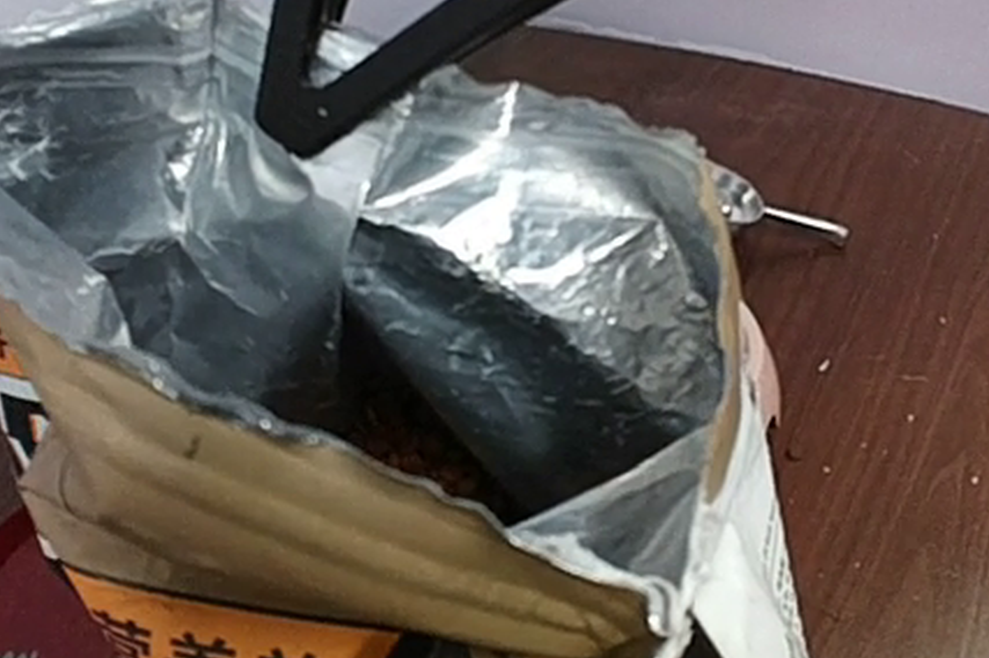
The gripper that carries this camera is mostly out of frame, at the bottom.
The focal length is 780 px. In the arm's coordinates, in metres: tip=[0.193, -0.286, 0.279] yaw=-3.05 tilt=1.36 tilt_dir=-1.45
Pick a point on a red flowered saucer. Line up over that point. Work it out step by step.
Red flowered saucer: pixel (35, 656)
Where the gripper would land: (557, 643)
Gap right in the picture ≈ -0.335 m
Gap up in the picture ≈ 0.083 m
Picture right, in the arm's axes = (cos(yaw), sin(yaw)) = (cos(-3.05), sin(-3.05)) = (-0.996, -0.091)
Picture up, in the arm's axes = (-sin(yaw), cos(yaw)) = (0.091, -0.996)
Move = gap right · picture right + gap up · picture up = -0.335 · (-0.996, -0.091) + 0.083 · (0.091, -0.996) = (0.341, -0.052) m
Goal = tip + move = (0.193, -0.286) + (0.341, -0.052) = (0.534, -0.338) m
Distance to move = √(0.341² + (-0.052)²) = 0.345 m
Lined up before the move (within 0.02 m)? 0.345 ≥ 0.02, so no
